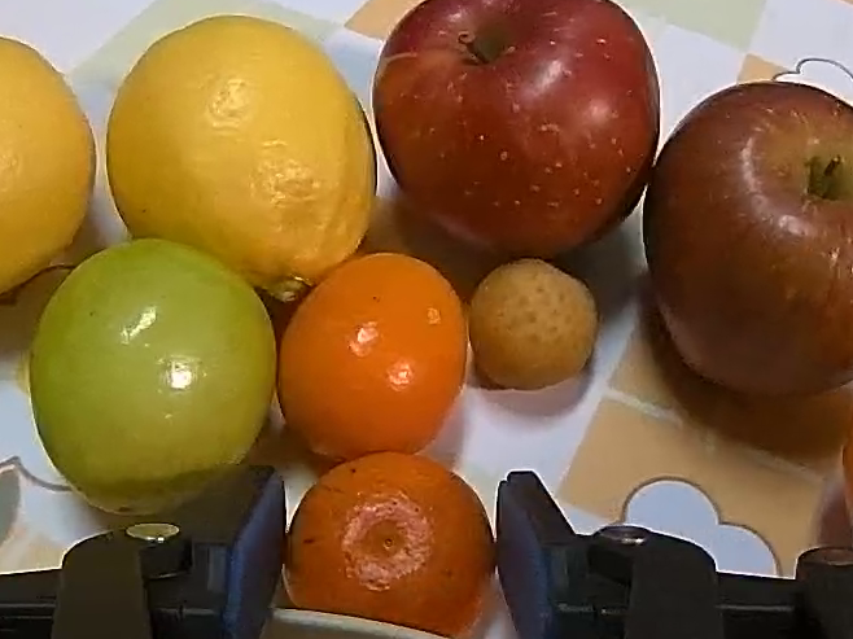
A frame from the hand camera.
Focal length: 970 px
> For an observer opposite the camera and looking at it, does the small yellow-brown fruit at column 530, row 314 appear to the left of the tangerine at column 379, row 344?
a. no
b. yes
b
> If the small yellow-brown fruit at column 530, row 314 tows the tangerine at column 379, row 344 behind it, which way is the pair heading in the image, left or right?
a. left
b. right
b
